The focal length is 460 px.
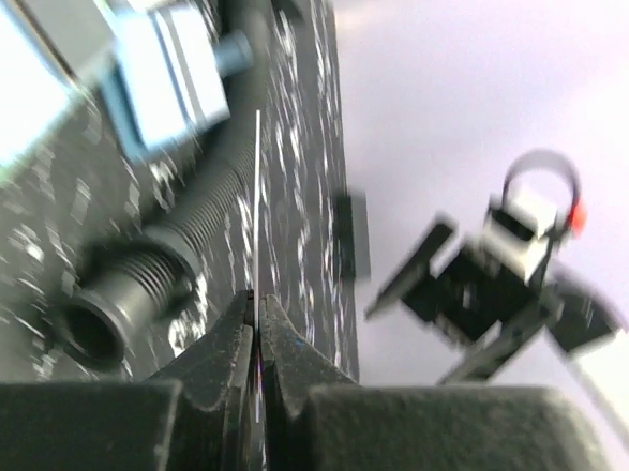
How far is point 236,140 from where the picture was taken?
0.43m

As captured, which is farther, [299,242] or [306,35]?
[306,35]

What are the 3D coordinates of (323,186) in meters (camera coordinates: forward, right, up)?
(0.757, 0.012, 0.078)

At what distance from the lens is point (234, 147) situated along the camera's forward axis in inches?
16.79

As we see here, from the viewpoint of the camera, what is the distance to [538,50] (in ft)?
2.61

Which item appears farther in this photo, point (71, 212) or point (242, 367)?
point (71, 212)

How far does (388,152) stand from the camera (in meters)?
0.89

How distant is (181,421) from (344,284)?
799mm

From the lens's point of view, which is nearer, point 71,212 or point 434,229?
point 71,212

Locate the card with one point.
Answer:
(256, 197)

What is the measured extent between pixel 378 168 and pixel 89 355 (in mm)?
704

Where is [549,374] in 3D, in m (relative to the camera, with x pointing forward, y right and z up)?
(0.799, 0.383, -0.229)

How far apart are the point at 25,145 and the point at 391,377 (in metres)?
0.78

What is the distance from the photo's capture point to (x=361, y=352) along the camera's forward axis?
0.90 meters

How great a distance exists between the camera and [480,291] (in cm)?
45.3

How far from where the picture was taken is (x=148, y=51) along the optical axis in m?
0.35

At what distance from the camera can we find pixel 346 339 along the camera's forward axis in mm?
824

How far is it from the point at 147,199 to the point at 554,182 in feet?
2.23
